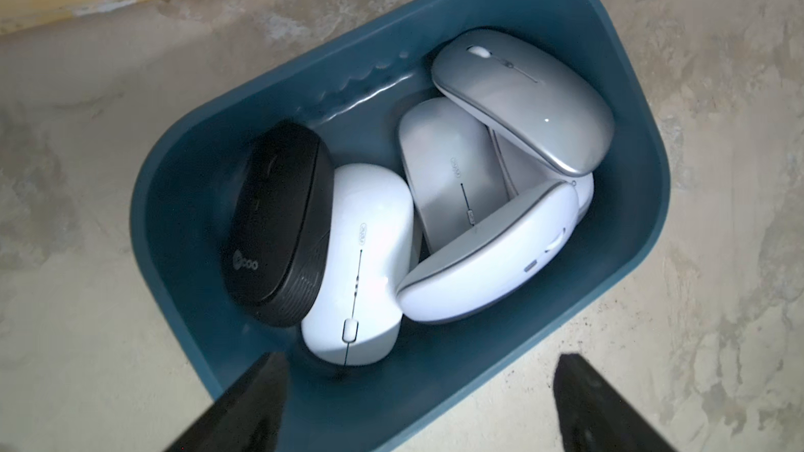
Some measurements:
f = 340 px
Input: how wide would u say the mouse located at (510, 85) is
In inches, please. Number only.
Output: 2.1
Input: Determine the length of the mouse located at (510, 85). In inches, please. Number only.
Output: 4.2
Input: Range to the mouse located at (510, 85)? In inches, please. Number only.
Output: 7.2
